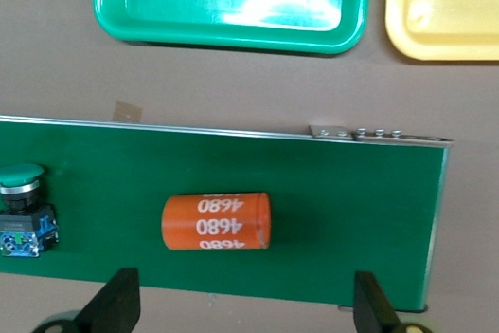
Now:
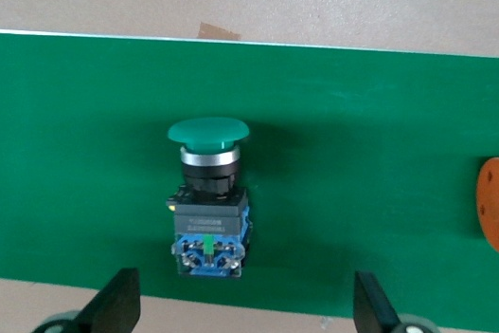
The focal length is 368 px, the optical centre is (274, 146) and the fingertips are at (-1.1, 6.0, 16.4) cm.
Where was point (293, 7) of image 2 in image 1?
[178, 91]
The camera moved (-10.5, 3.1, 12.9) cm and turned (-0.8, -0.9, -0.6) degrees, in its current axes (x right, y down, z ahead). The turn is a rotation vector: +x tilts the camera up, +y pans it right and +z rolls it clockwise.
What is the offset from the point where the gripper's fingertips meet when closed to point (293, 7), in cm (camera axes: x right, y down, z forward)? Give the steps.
Same point in image 1: (178, 91)
Lens distortion: small
Without the rotation = (178, 91) rotated by (0.8, 0.9, 0.6) degrees = (185, 85)
Parallax in x = 185 - 293 = -108 px
Pixels from centre = 185 - 274 = -89 px
Depth = (focal length * move right - pixels from centre * move ahead) / parallax = (368 * (-10.5) - (-89) * 12.9) / (-108) = (-3864 - (-1148.1)) / (-108) = -2715.9 / (-108) = 25.1 cm
Right of the camera = (x - centre x) * depth / focal length = (293 - 274) * 25.1 / 368 = 1.3 cm
Down from the camera = (y - centre y) * depth / focal length = (7 - 146) * 25.1 / 368 = -9.5 cm
From the fingertips = (right, down, depth) - fingertips = (1.3, -9.5, 25.1) - (-1.1, 6.0, 16.4) = (2.4, -15.5, 8.7) cm
Between the fingers? no
